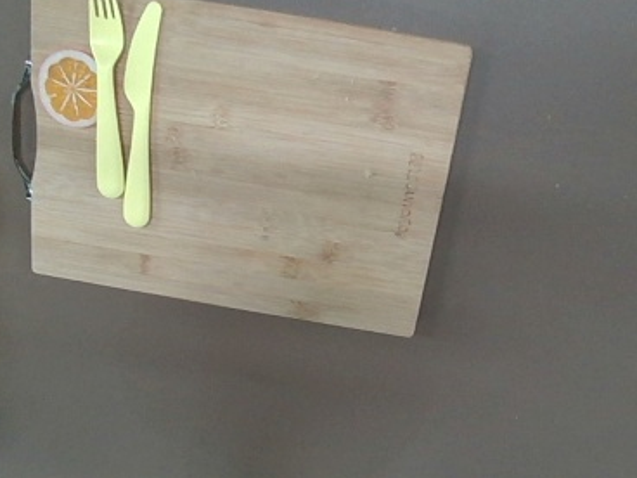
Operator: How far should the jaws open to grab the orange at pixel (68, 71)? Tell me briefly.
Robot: Around 4.6 centimetres across.
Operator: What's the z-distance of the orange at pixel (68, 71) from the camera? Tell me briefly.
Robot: 50.7 centimetres, roughly.
